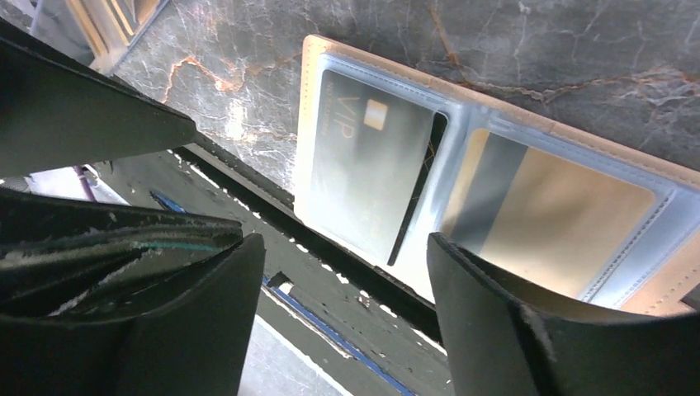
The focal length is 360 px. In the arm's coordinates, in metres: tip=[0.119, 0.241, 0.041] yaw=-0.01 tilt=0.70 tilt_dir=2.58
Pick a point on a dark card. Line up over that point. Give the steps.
Dark card: at (364, 173)
Spot straight below the gripper: (378, 212)
Offset right in the image ≈ -0.008 m
Offset up in the image ≈ 0.018 m
Image right, in the arm's axes = (cos(yaw), sin(yaw)) = (cos(-0.01), sin(-0.01)) = (1.000, -0.010)
Image up, in the arm's axes = (-sin(yaw), cos(yaw)) = (0.010, 1.000)
Move = offset right · image right + offset up · image up = -0.008 · (1.000, -0.010) + 0.018 · (0.010, 1.000) = (-0.008, 0.018) m
Goal = tip + move = (0.119, 0.241) + (-0.008, 0.018) = (0.111, 0.259) m
Length of the move = √((-0.008)² + 0.018²) = 0.01970 m
Lined up before the move (within 0.02 m)? 0.01970 < 0.02, so yes
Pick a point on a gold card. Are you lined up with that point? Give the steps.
Gold card: at (561, 223)
Spot straight below the gripper: (378, 212)
Offset right in the image ≈ 0.072 m
Offset up in the image ≈ 0.020 m (measured in the arm's xy plane; from this camera angle, the point appears below the landing spot)
Image right, in the arm's axes = (cos(yaw), sin(yaw)) = (cos(-0.01), sin(-0.01)) = (1.000, -0.010)
Image up, in the arm's axes = (-sin(yaw), cos(yaw)) = (0.010, 1.000)
Move = offset right · image right + offset up · image up = 0.072 · (1.000, -0.010) + 0.020 · (0.010, 1.000) = (0.072, 0.019) m
Goal = tip + move = (0.119, 0.241) + (0.072, 0.019) = (0.191, 0.260) m
Length of the move = √(0.072² + 0.019²) = 0.074 m
Lined up (within 0.02 m)? 0.074 ≥ 0.02, so no
